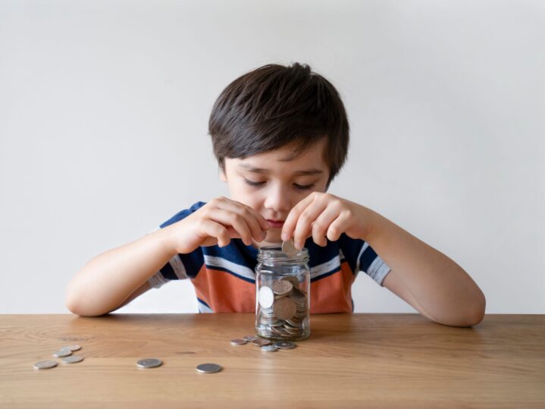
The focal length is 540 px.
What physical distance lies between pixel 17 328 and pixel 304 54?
1.41 meters

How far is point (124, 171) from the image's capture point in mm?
1986

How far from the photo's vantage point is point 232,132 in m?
1.11

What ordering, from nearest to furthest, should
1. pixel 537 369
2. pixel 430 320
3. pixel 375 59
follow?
pixel 537 369 → pixel 430 320 → pixel 375 59

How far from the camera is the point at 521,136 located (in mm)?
1981

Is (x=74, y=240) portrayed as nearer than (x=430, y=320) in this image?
No

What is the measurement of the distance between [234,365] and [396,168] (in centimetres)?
139

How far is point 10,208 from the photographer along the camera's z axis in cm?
200

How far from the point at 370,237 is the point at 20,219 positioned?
152 cm

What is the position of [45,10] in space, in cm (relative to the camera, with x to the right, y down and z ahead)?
(-83, -71, 197)

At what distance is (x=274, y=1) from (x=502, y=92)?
901 mm

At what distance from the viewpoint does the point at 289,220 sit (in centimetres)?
86

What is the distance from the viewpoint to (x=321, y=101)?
3.79 feet

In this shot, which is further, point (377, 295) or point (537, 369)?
point (377, 295)

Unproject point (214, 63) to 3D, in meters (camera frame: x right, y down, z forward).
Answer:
(-0.21, -0.51, 1.97)

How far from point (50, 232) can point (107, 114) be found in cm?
49

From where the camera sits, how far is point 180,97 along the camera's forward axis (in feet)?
6.49

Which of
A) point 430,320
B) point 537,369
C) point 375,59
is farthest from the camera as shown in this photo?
point 375,59

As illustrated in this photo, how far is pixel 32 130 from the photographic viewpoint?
1987 millimetres

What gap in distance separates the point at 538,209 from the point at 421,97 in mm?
605

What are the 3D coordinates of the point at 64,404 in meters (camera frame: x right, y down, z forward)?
(-0.23, 0.22, 0.59)

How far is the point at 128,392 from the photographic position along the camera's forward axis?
620 millimetres

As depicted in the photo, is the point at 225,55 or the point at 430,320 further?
the point at 225,55
